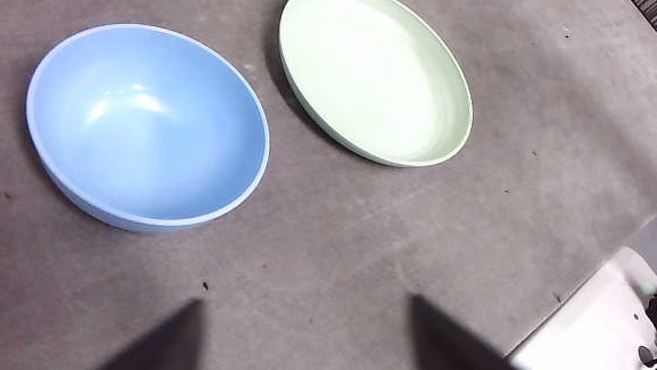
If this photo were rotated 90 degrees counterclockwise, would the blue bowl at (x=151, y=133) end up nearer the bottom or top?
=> Bottom.
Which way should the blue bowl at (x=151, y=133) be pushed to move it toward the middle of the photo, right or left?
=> Right.
